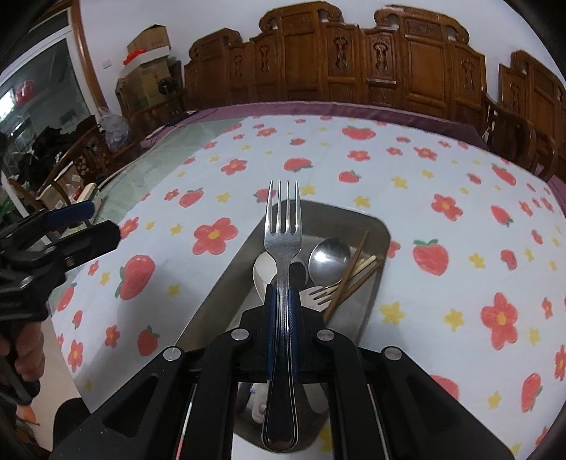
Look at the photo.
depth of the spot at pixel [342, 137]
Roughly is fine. 43 centimeters, roughly.
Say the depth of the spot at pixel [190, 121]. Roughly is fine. I'd say 122 centimeters.
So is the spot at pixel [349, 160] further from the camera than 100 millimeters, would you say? yes
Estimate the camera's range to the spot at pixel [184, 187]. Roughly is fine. Around 40 centimeters.
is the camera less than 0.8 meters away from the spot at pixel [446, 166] yes
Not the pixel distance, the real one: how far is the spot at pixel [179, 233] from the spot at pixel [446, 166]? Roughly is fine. ~49 centimeters
